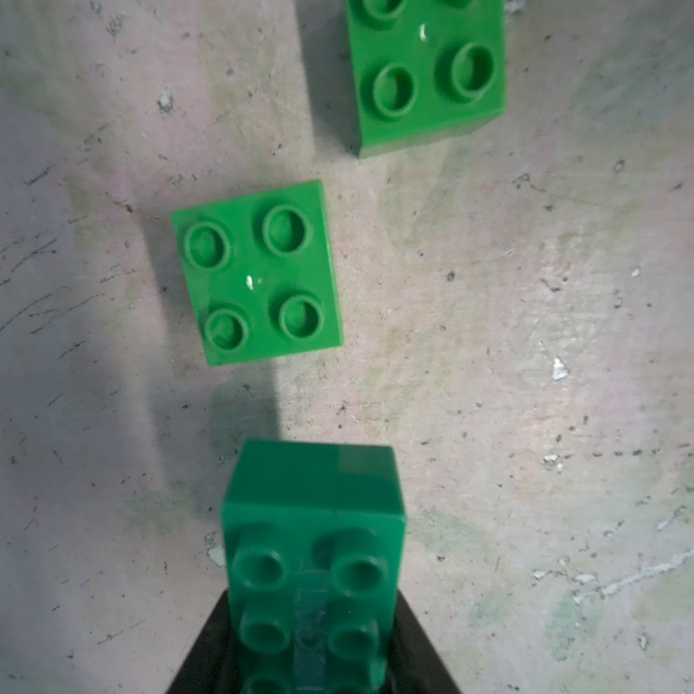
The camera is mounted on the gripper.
Ignore everything else; how wide is the square green brick near x=255, y=244? -> Around 30 millimetres, I'd say.
Please give distance of the long green lego brick near x=313, y=507 from the square green brick near x=255, y=244. -> Approximately 48 millimetres.
From the camera, how far is the long green lego brick near x=313, y=507? -> 67 millimetres from the camera.
